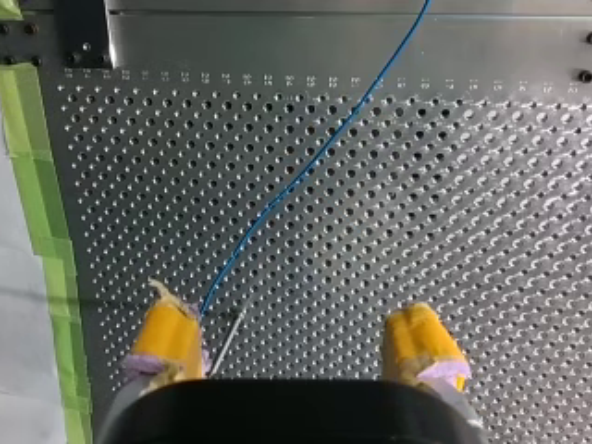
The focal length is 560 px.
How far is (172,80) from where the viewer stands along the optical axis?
1.738 ft

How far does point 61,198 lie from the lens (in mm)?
606

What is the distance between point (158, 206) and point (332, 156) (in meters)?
0.19

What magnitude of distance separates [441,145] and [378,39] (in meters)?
0.11

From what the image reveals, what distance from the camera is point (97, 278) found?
0.64 metres

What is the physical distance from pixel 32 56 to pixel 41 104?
0.153 ft

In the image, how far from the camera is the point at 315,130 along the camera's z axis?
52.5 centimetres

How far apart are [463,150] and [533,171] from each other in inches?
2.51

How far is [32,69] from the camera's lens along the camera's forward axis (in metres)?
0.55

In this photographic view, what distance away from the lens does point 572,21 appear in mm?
451

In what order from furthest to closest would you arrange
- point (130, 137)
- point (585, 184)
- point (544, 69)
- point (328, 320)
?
point (328, 320)
point (130, 137)
point (585, 184)
point (544, 69)

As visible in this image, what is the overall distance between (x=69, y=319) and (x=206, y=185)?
0.870 feet

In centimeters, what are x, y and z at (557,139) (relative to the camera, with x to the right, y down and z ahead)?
(22.6, -7.1, 49.0)

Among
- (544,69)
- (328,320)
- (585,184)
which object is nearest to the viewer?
(544,69)

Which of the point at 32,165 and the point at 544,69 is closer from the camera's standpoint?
the point at 544,69

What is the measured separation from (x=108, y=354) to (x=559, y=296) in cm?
51.9

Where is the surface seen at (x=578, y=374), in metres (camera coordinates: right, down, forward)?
(0.292, 0.158, 0.581)

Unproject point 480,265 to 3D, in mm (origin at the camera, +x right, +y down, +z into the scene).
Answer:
(181, 43, 551)

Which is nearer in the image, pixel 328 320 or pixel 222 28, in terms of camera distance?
pixel 222 28

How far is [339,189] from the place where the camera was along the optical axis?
1.786 ft

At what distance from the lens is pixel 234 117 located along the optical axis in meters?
0.53

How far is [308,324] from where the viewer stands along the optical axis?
617 mm
